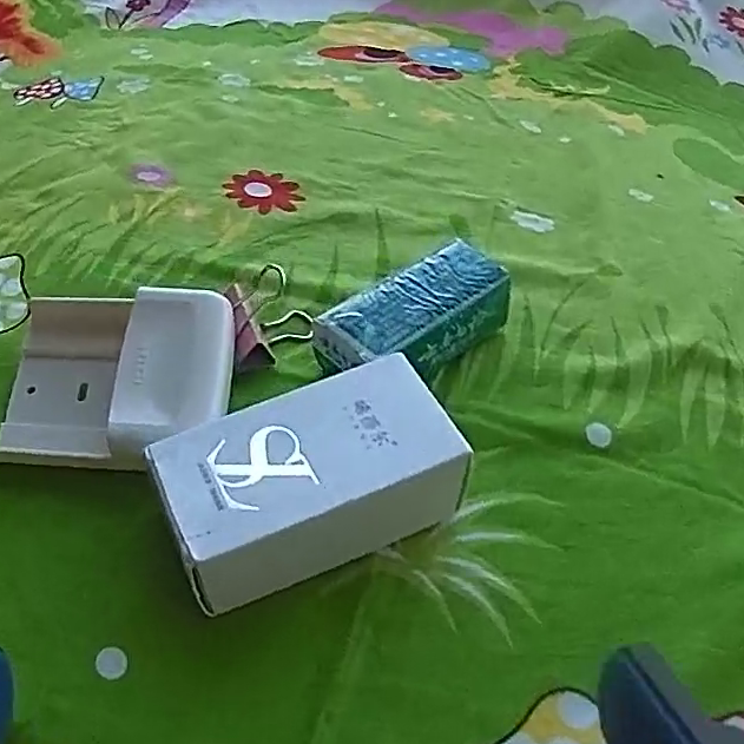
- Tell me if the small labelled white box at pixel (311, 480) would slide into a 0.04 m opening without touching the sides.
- nope
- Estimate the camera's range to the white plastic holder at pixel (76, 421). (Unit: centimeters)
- 24.7 cm
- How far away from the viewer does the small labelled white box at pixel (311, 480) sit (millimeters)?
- 193 mm
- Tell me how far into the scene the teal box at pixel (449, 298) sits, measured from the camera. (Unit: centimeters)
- 24.5 cm
